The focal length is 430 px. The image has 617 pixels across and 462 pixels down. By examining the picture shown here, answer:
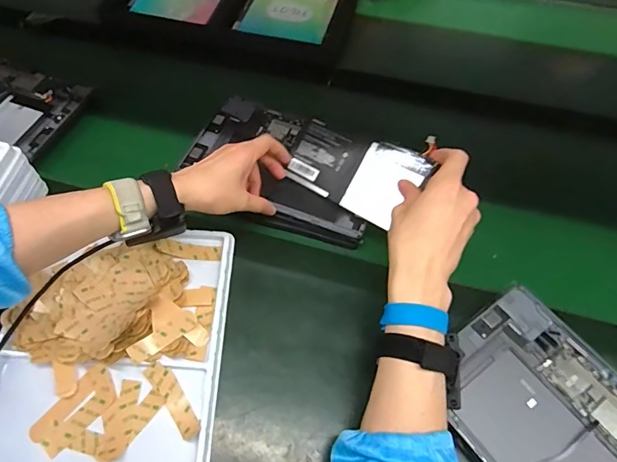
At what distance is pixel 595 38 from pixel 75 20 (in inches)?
37.32

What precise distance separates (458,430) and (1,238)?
442 millimetres

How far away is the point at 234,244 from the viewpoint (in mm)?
523

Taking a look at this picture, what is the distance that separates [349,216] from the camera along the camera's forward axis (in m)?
0.536

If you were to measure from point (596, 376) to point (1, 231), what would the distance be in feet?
1.878

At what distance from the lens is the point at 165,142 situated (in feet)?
2.134

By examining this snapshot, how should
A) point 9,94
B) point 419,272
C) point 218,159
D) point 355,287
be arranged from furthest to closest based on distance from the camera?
point 9,94
point 355,287
point 218,159
point 419,272

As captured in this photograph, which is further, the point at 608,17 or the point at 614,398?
the point at 608,17

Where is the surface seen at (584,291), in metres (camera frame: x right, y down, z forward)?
(0.305, 0.068, 0.522)

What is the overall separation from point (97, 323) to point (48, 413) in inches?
3.86

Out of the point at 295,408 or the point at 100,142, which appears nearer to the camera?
the point at 295,408

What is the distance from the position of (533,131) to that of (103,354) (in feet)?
2.121

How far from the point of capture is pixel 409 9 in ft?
2.846

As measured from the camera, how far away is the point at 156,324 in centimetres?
44.8

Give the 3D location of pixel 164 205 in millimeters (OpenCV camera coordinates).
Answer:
(-140, -24, 400)

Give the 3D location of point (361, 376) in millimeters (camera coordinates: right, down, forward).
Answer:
(52, 150, 452)

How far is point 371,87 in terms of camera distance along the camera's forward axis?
2.296 ft

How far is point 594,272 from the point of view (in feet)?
1.733

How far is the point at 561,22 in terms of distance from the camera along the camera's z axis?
88.5 cm

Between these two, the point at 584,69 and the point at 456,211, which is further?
the point at 584,69

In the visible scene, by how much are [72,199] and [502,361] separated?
455mm

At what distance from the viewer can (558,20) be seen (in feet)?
2.905

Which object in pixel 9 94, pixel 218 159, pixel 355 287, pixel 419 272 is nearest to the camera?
pixel 419 272
